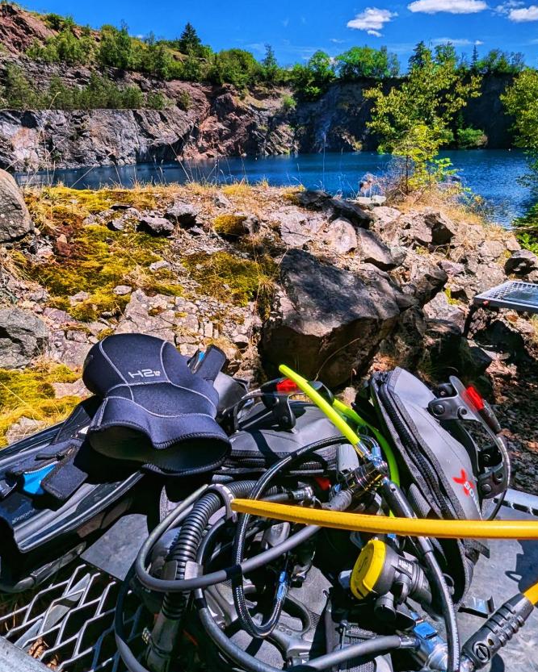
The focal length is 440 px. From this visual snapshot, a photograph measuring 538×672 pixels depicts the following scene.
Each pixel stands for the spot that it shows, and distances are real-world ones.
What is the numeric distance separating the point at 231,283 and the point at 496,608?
323 centimetres

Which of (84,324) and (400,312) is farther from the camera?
(400,312)

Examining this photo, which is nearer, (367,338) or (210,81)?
(367,338)

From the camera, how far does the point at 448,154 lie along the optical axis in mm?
50998

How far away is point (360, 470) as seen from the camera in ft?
4.17

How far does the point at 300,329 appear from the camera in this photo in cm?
343

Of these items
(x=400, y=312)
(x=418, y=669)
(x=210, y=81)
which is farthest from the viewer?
(x=210, y=81)

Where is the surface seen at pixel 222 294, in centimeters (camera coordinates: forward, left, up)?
(395, 42, 36)

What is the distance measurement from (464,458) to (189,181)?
17.6 ft

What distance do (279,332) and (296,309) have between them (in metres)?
0.24

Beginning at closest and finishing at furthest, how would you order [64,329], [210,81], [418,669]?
[418,669] < [64,329] < [210,81]

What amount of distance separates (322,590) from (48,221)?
4.11 metres

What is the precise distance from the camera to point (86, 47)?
5583cm

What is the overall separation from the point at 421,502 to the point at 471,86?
13937mm

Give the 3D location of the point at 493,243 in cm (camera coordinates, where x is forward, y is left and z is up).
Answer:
(768, -380, 155)

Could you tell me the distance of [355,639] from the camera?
1055 millimetres

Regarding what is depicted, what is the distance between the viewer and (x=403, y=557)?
1.17 m

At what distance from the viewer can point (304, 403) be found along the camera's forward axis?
1.99 metres

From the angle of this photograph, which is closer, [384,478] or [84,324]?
[384,478]

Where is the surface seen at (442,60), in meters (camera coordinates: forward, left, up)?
(13.49, -5.02, 7.98)

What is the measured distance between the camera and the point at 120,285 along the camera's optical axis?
3.78m

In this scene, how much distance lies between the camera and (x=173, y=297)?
3.79 metres

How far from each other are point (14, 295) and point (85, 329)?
66cm
